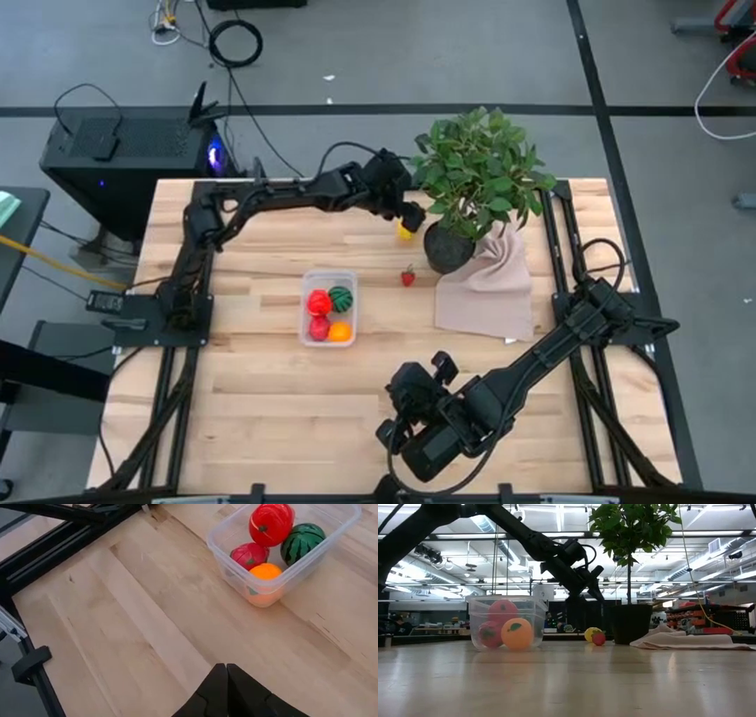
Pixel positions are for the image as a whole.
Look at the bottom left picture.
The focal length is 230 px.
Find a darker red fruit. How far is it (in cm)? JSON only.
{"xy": [249, 556], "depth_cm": 31.9}
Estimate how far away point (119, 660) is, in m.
0.34
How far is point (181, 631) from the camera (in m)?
0.34
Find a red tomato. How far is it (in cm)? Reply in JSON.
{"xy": [270, 524], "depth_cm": 29.6}
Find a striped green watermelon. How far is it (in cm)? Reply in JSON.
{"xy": [301, 541], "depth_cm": 30.1}
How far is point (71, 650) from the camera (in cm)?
35.8
